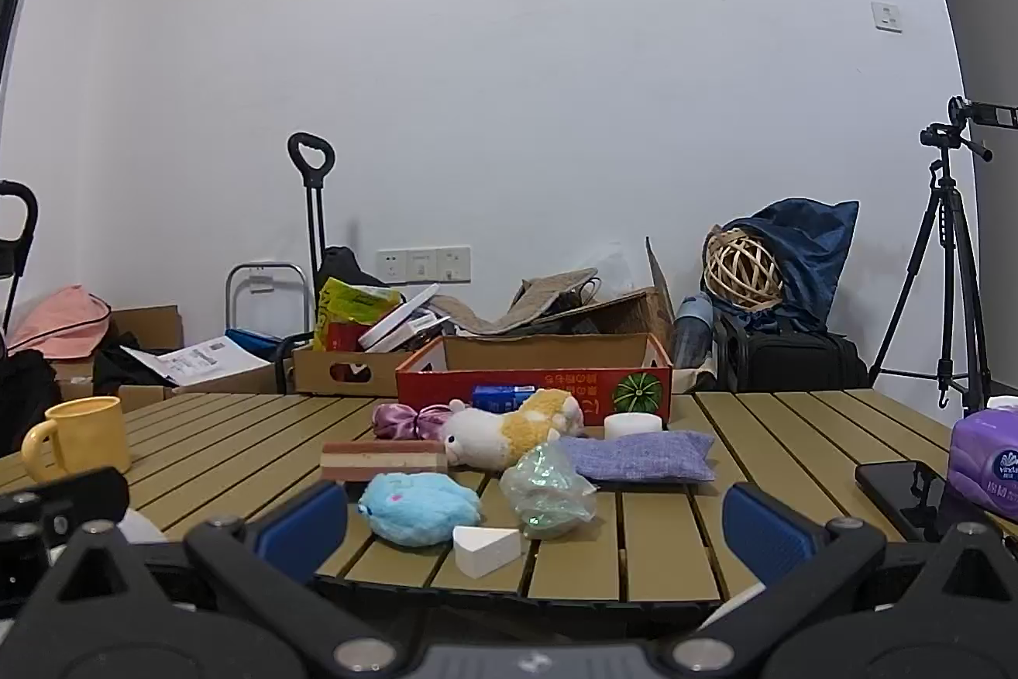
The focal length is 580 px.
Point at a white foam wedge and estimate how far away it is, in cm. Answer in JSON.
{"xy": [486, 549], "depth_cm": 33.8}
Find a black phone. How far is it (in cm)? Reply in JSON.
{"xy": [903, 489], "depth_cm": 37.7}
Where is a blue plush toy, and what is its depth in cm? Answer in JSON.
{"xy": [421, 506], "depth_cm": 36.9}
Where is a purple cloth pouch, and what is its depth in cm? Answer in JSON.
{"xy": [640, 456], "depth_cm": 46.3}
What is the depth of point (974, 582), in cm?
6.5
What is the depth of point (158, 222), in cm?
152.9
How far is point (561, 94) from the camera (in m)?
1.327
